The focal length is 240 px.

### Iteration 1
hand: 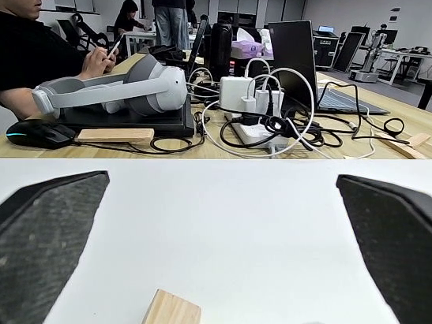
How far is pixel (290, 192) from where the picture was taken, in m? 0.324 metres, roughly.

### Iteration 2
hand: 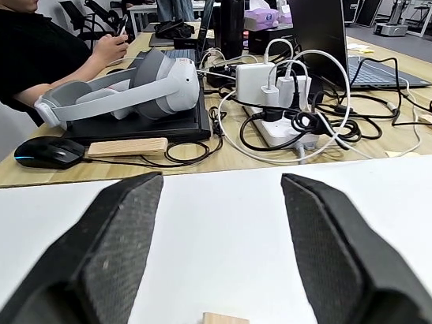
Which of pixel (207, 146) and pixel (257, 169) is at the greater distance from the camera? Probably pixel (207, 146).
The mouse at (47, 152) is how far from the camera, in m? It's about 0.357 metres away.
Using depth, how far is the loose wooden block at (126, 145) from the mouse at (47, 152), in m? approx 0.108 metres
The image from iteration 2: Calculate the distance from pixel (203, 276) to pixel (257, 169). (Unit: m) About 0.166 metres.
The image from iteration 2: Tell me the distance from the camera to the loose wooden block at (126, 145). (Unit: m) Approximately 0.374 metres.

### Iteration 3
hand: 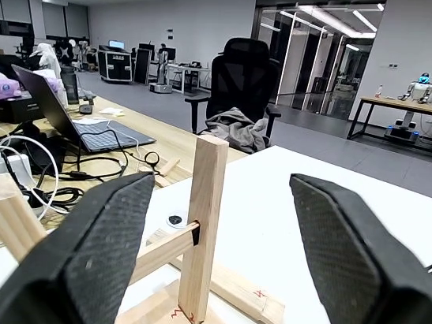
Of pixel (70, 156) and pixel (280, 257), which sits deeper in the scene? That would be pixel (70, 156).
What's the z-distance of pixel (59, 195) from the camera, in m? I'd estimate 0.488 metres.
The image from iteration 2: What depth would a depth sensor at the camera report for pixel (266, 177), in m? 0.313 metres, roughly.
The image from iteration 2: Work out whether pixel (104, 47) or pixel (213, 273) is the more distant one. Pixel (104, 47) is further.
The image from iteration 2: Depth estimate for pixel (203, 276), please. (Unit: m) That's 0.210 metres.
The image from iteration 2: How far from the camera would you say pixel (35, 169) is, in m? 0.365 metres.
